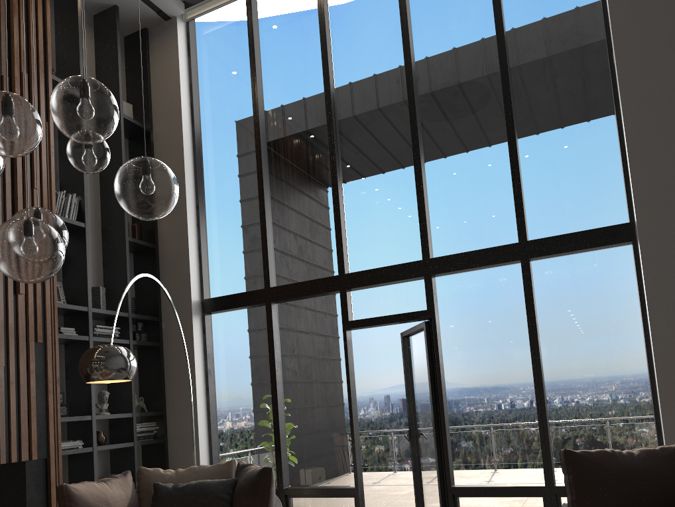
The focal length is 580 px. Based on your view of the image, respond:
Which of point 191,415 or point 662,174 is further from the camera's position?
point 191,415

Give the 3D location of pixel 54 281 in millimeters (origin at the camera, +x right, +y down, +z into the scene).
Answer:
(-2440, 246, 5037)

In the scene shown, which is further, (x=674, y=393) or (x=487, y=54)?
(x=487, y=54)

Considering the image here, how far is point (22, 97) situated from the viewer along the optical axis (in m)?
1.81

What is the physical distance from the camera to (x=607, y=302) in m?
4.73

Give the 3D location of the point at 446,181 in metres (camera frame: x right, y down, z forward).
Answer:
(1.01, -0.65, 5.56)

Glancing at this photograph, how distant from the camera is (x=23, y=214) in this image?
246cm

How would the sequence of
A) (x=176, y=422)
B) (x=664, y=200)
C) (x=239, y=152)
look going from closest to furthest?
(x=664, y=200) < (x=176, y=422) < (x=239, y=152)

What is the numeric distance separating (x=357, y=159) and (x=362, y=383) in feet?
61.2

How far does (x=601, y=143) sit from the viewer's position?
16.5 ft

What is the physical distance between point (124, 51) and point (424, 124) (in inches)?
151

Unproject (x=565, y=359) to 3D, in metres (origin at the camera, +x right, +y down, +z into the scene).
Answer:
(1.90, 0.88, 4.77)

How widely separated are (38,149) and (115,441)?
112 inches

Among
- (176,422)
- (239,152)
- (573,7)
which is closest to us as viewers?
(573,7)

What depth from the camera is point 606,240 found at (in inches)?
187

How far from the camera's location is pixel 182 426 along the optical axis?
19.6 feet

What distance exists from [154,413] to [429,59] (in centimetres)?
449

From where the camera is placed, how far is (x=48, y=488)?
4.52m

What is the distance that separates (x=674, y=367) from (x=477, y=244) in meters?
1.88

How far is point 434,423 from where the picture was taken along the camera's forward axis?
5083 mm

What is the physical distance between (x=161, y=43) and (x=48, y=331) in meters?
3.79

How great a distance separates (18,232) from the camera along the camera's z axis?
6.67 feet

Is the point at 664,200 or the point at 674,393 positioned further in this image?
the point at 664,200
